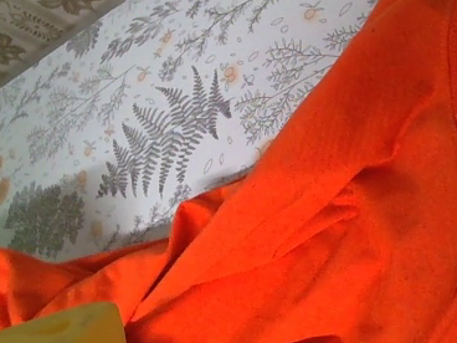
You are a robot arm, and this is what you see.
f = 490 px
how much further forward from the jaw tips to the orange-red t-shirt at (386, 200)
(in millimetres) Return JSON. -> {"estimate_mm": 143}
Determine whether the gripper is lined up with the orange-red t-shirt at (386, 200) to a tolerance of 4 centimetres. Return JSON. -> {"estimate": false}
